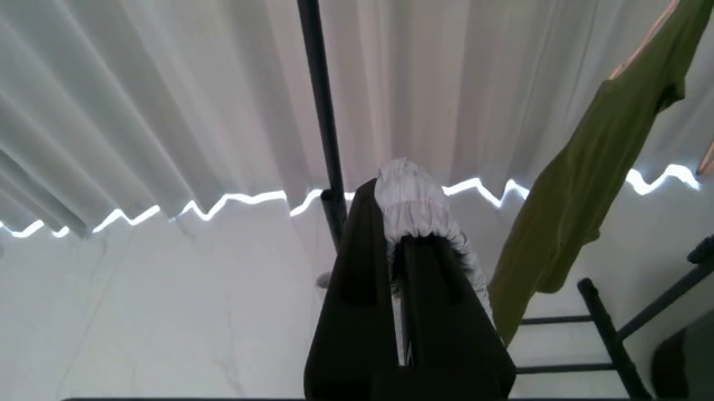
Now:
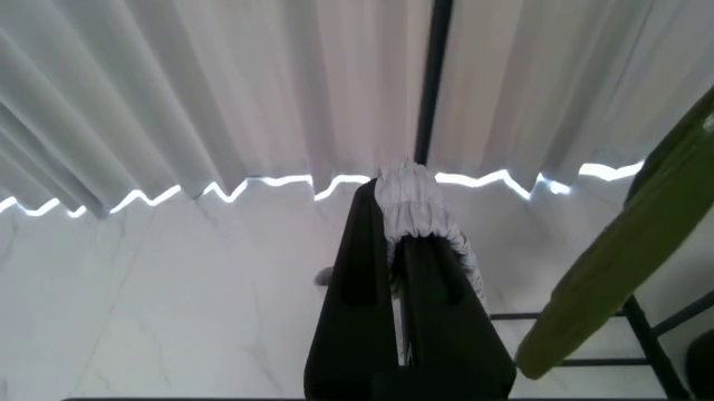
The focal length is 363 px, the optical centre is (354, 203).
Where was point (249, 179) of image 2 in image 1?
[226, 198]
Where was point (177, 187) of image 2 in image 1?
[156, 207]
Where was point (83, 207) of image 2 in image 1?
[66, 228]
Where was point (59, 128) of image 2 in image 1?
[39, 154]
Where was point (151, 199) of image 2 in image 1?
[131, 219]
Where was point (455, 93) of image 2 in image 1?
[416, 105]
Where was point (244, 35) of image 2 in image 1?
[205, 59]
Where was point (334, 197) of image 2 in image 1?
[309, 212]
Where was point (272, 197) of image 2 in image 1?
[249, 214]
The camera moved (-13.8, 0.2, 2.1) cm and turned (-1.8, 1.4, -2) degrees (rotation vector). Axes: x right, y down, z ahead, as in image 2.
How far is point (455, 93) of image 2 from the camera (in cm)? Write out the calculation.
In image 1: (416, 105)
Lens distortion: small
With the camera's turn undone = (416, 105) rotated by (1.8, -1.4, 2) degrees = (411, 95)
Shift in x = 411 - 455 = -44 px
Pixels from centre = 411 - 354 = 57 px
Depth = (focal length * move right - pixels from centre * move ahead) / shift = (363 * (-13.8) - 57 * 2.1) / (-44) = (-5009.4 - 119.7) / (-44) = -5129.1 / (-44) = 116.6 cm
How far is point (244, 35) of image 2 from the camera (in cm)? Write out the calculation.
In image 1: (205, 59)
Lens distortion: small
With the camera's turn undone = (205, 59) rotated by (1.8, -1.4, 2) degrees = (198, 39)
Shift in x = 198 - 244 = -46 px
Pixels from centre = 198 - 354 = -156 px
Depth = (focal length * move right - pixels from centre * move ahead) / shift = (363 * (-13.8) - (-156) * 2.1) / (-46) = (-5009.4 - (-327.6)) / (-46) = -4681.8 / (-46) = 101.8 cm
